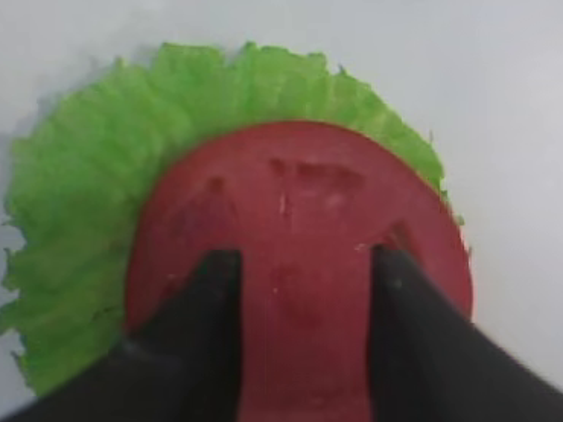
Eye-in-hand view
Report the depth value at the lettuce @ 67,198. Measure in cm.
19.1 cm

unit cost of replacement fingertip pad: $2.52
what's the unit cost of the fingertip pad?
$2.52

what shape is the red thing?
round, like a disc

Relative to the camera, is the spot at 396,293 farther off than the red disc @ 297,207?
Nope

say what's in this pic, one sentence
A round red piece that looks like a tomato slice sits on a frilly green lettuce leaf, with two dark gripper fingers in front of it.

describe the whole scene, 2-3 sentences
A frilly green lettuce leaf lies on a plain pale surface with a round red piece, like a tomato slice, on top of it. Two dark, blurry gripper fingers come in from the bottom edge. The rest of the background is empty.

